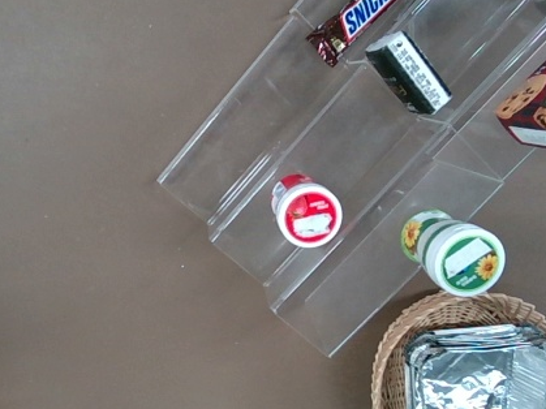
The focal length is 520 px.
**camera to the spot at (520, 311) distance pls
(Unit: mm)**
619 millimeters.

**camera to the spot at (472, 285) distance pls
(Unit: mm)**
396 millimeters.

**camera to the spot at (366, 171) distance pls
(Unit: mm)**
607 millimeters.

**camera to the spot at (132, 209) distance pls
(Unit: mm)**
582 millimeters.

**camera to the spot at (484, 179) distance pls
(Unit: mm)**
520 millimeters.

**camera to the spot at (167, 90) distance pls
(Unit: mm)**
559 millimeters.

